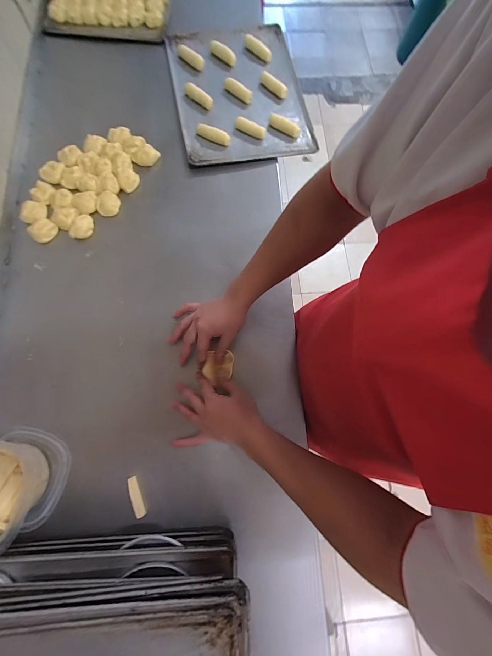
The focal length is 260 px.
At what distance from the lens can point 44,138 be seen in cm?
68.6

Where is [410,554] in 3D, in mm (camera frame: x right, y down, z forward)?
(146, 200, 230)

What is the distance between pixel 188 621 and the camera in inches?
11.50

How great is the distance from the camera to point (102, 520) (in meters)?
0.452

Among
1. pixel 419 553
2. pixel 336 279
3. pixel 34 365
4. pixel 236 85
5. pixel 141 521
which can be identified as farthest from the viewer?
pixel 336 279

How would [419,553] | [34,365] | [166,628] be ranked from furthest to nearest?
[34,365] → [166,628] → [419,553]

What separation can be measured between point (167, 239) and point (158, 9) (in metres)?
0.762

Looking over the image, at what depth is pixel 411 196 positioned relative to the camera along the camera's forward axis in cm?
20.7

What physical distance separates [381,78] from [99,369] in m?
2.851

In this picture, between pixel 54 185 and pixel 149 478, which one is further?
pixel 54 185

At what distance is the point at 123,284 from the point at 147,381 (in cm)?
21.4

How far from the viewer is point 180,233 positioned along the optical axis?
1.992 ft

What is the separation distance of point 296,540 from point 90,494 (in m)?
0.377

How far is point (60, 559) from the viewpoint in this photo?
0.375 metres

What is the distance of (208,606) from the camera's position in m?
0.297

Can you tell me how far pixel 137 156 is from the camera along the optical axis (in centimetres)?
62.5

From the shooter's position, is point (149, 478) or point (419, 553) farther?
point (149, 478)

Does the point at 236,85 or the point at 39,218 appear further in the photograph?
the point at 236,85

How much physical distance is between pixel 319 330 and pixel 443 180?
0.257m

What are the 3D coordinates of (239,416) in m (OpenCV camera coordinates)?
(-0.011, 0.147, 0.429)

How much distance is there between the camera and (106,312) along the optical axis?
541 millimetres

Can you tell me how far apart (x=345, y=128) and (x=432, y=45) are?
217.5 centimetres

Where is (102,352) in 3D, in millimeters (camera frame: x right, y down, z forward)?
(-290, 50, 525)
